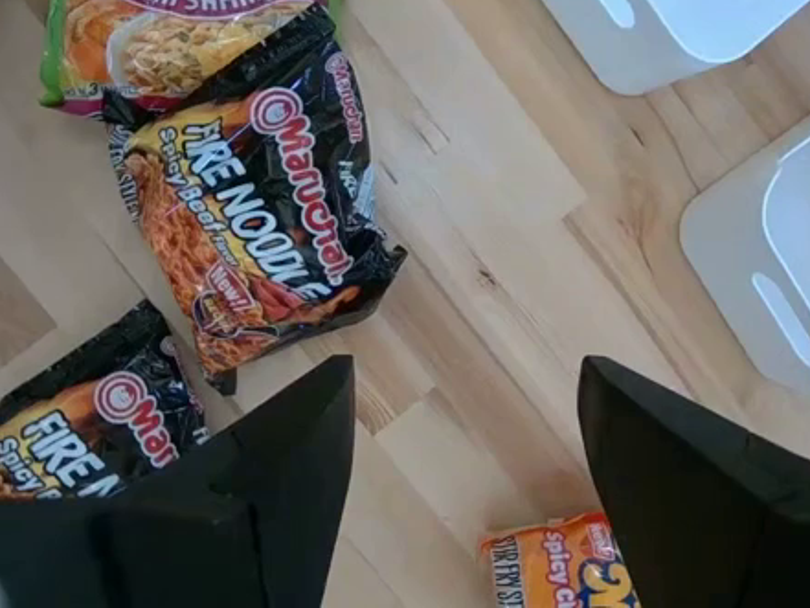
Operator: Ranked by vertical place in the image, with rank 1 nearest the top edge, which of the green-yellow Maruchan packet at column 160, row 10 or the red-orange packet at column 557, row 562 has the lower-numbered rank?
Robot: the green-yellow Maruchan packet
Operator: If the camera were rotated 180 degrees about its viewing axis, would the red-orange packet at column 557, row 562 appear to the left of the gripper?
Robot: yes
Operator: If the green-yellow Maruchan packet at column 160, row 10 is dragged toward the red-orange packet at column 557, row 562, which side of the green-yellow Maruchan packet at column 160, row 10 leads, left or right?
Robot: right
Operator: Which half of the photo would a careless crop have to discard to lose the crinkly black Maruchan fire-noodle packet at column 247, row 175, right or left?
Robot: left
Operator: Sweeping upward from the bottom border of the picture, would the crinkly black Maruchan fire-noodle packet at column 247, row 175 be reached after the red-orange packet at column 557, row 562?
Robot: yes
